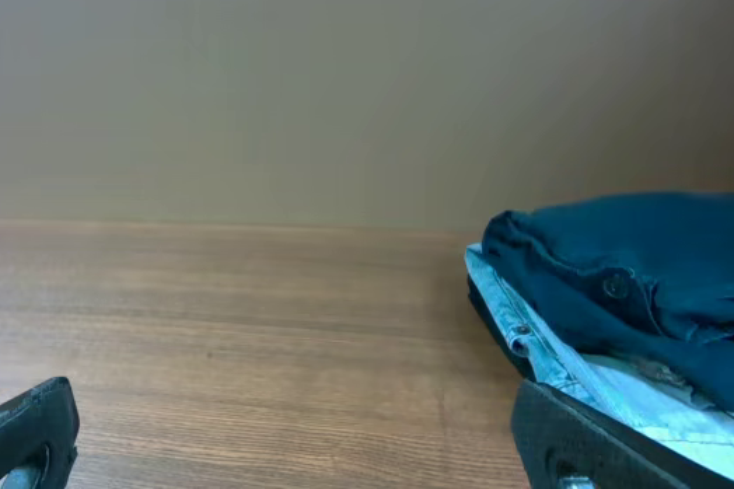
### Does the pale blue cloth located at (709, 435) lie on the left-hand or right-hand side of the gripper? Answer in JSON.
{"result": "right"}

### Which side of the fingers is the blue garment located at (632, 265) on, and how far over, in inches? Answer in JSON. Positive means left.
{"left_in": -8.3}

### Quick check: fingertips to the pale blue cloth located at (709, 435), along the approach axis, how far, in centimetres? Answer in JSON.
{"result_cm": 10.8}

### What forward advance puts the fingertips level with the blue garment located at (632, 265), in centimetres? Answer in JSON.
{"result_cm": 18.7}

